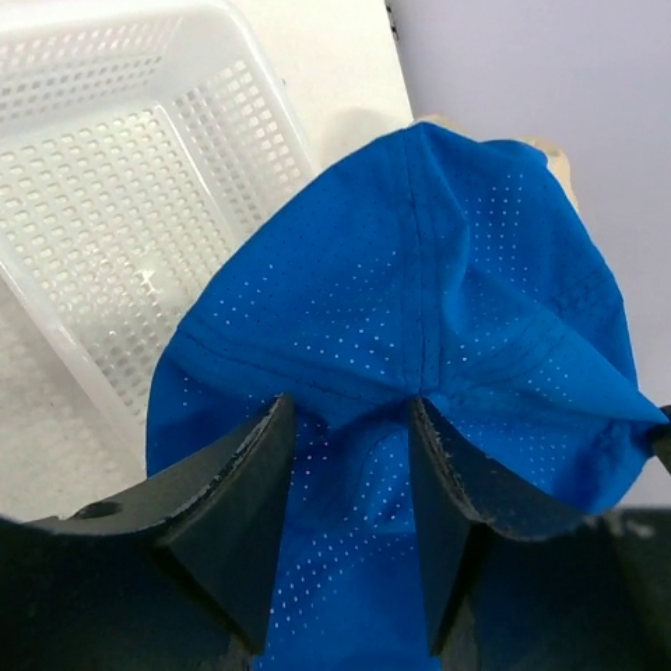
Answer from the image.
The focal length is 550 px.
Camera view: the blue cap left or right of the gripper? Right.
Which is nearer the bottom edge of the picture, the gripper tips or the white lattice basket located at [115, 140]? The gripper tips.
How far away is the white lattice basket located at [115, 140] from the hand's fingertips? 39.3cm.
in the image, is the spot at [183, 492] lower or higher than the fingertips Lower.
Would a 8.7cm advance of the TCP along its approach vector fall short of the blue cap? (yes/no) No.
